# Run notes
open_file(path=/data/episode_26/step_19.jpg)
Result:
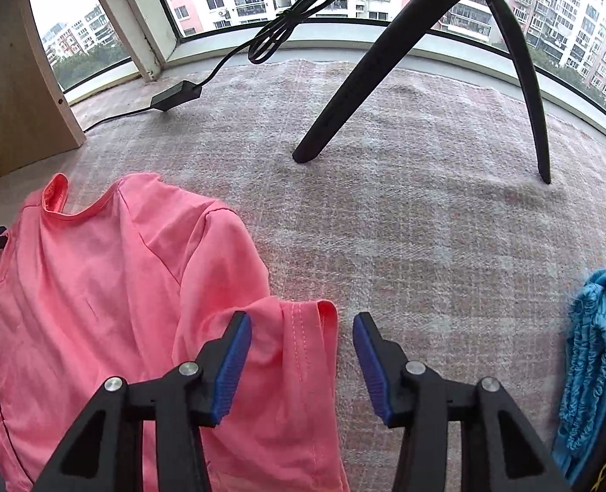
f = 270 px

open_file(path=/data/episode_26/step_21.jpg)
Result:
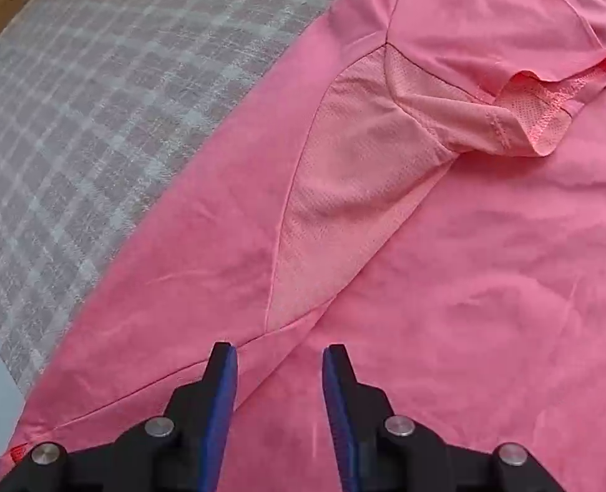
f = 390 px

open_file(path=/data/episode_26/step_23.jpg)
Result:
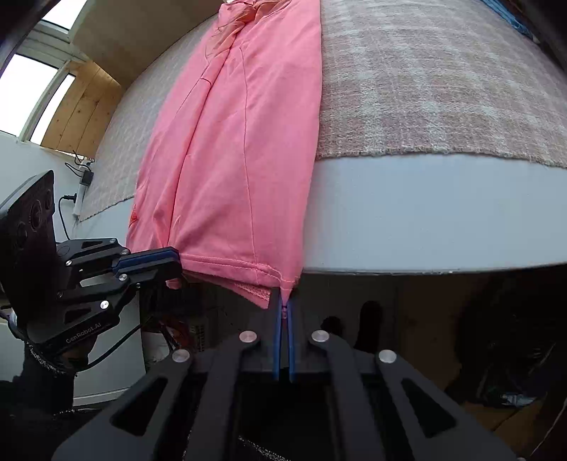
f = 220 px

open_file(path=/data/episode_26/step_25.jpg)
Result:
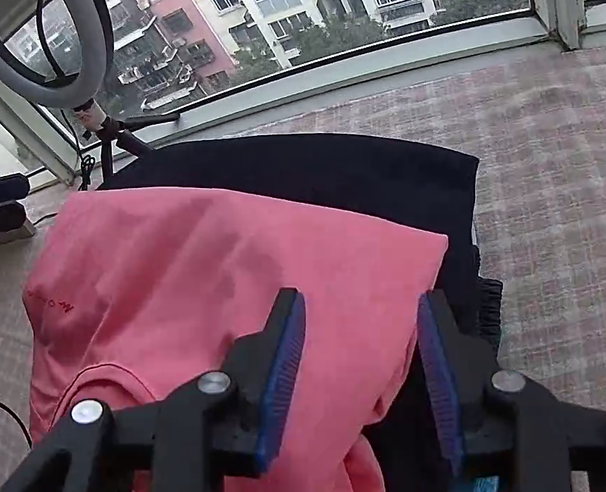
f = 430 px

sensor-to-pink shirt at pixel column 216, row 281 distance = 0.194 m.
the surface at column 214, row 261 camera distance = 0.197 m.
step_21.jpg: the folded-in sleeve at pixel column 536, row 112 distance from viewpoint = 0.173 m.
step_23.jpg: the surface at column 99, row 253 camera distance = 0.124 m.
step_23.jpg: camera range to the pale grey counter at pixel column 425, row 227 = 0.080 m.
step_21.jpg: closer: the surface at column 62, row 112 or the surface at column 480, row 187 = The surface at column 480, row 187.
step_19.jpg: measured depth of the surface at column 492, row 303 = 0.125 m.
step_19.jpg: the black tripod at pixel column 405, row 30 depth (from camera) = 0.098 m.
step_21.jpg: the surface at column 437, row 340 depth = 0.157 m.
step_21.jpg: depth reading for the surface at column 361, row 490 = 0.063 m.
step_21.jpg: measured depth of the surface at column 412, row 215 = 0.175 m.
